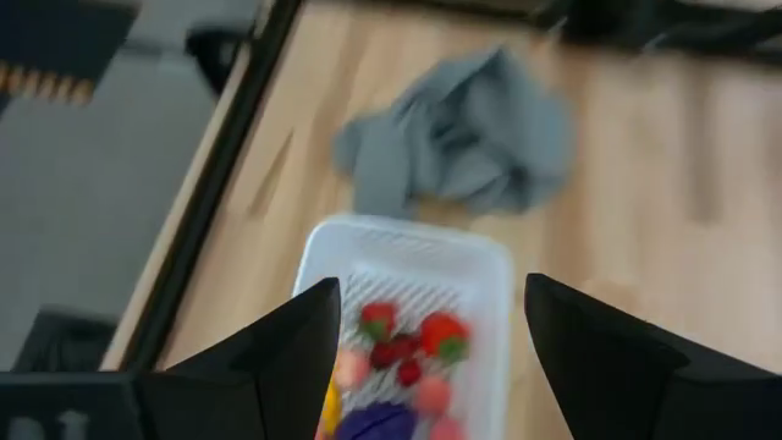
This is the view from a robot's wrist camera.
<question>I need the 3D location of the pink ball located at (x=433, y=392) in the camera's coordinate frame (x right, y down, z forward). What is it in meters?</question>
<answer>(0.030, 0.133, 0.309)</answer>
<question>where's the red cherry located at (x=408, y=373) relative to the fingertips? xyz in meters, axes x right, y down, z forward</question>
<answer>(0.001, 0.103, 0.211)</answer>
